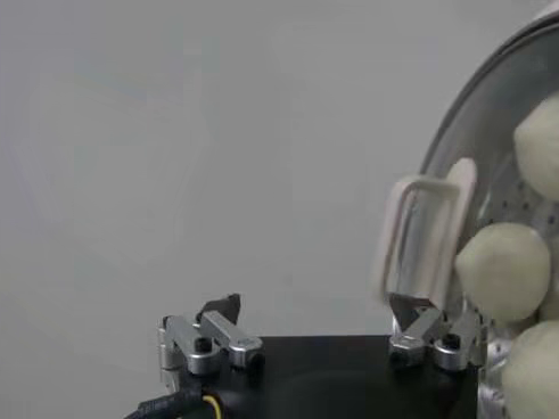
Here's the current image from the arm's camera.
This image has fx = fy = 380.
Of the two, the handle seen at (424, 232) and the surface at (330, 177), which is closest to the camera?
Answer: handle seen at (424, 232)
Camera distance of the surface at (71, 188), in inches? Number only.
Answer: 22.3
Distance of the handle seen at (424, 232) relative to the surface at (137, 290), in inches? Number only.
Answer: 16.5
